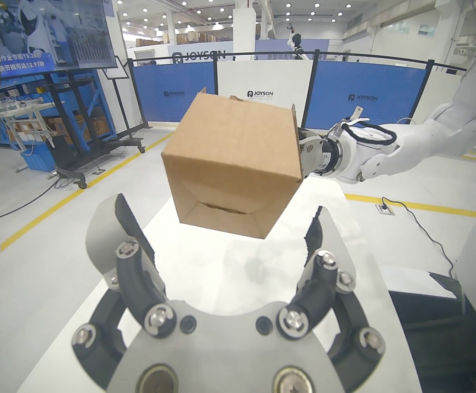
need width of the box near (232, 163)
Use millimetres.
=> 76 millimetres
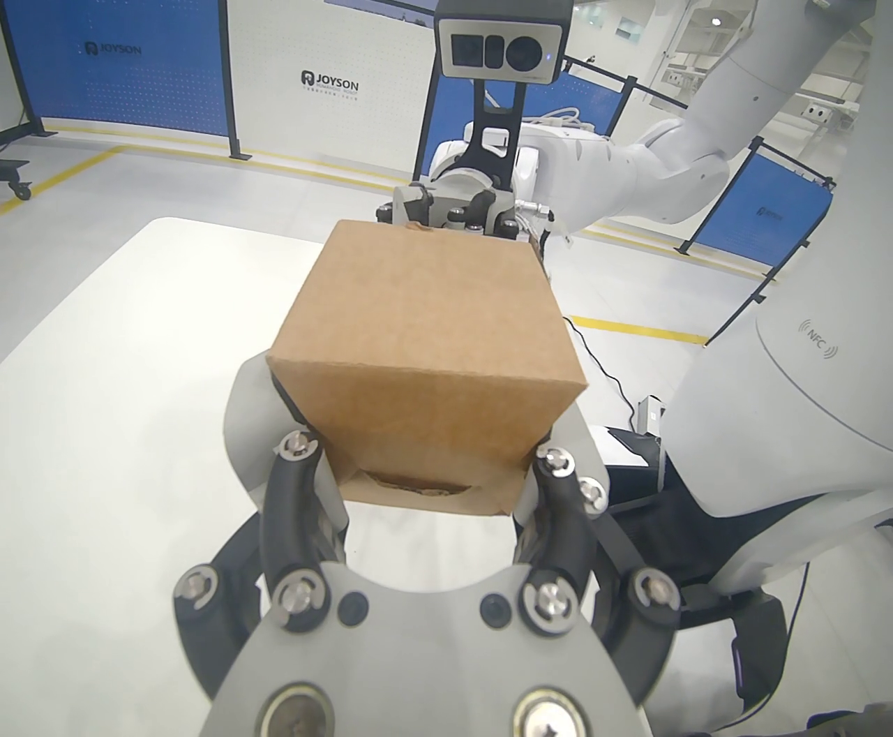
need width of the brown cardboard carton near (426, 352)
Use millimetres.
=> 76 millimetres
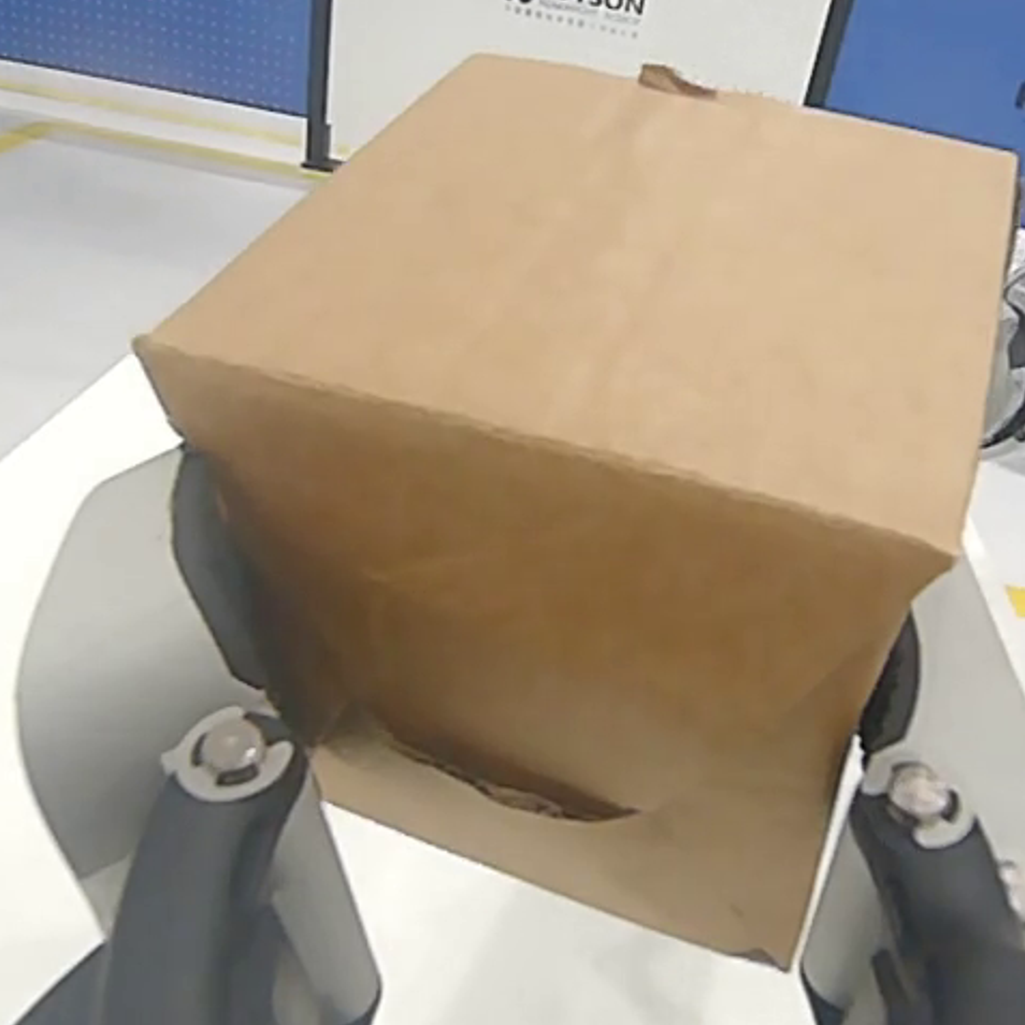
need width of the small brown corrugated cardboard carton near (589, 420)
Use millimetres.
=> 74 millimetres
